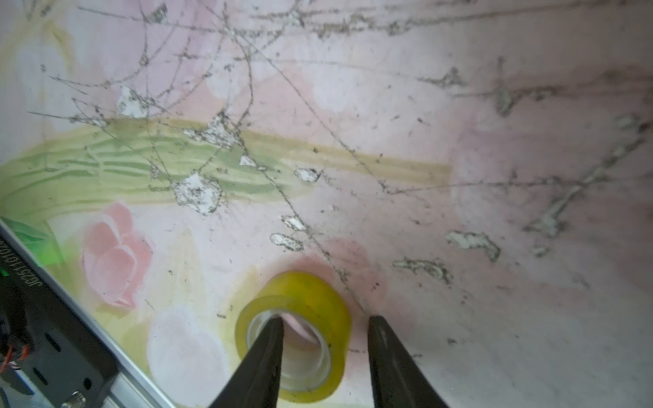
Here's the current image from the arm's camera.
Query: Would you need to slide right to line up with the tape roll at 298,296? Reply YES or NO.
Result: NO.
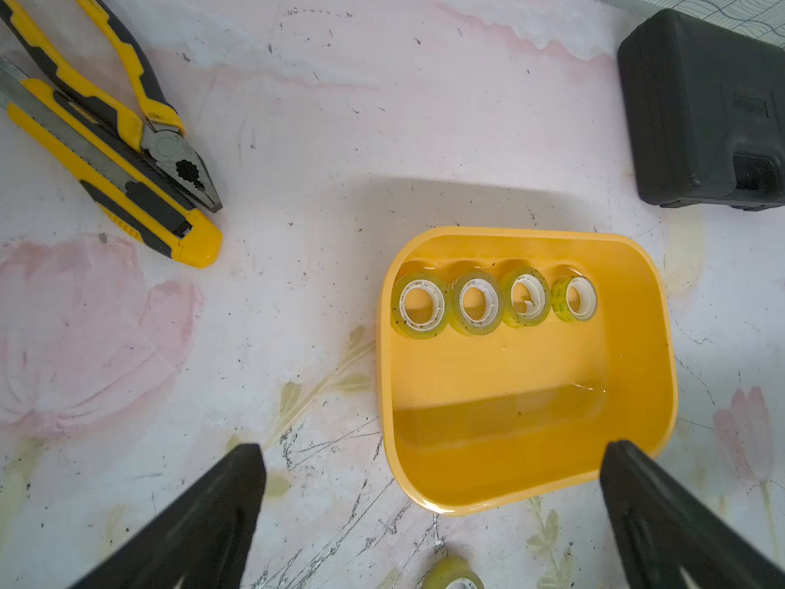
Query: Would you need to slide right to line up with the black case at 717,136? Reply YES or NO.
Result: YES.
